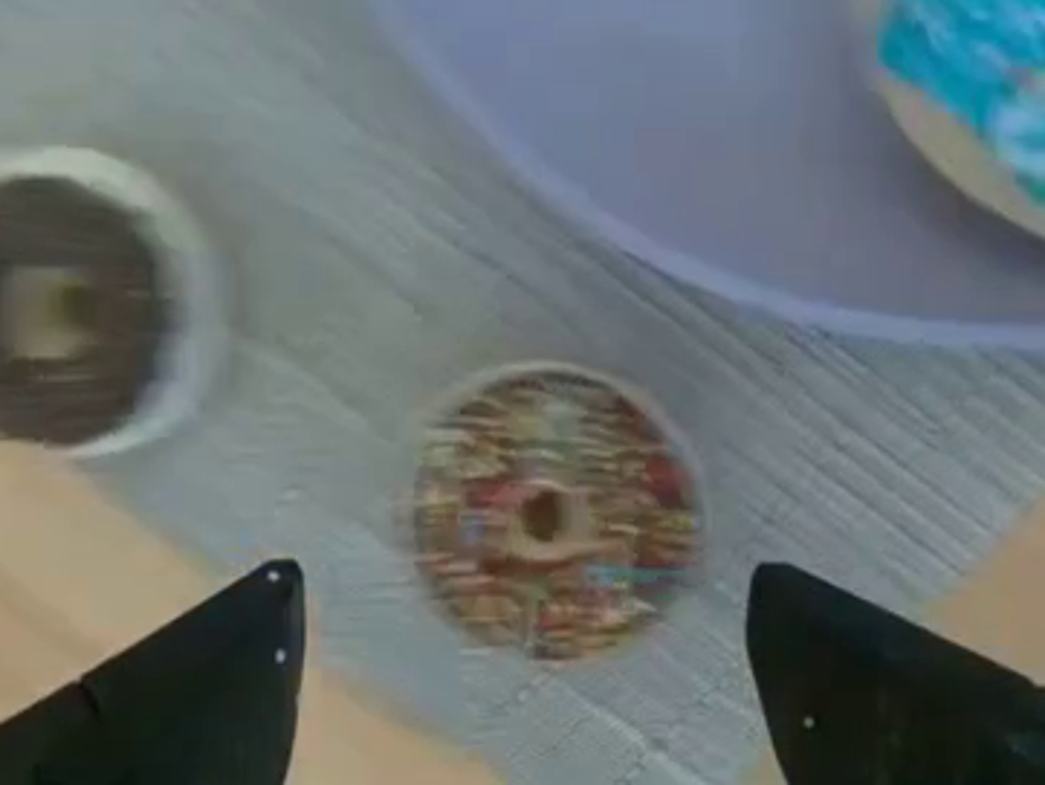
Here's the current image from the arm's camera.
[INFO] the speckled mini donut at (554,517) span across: 47mm
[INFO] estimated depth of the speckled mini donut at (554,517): 152mm
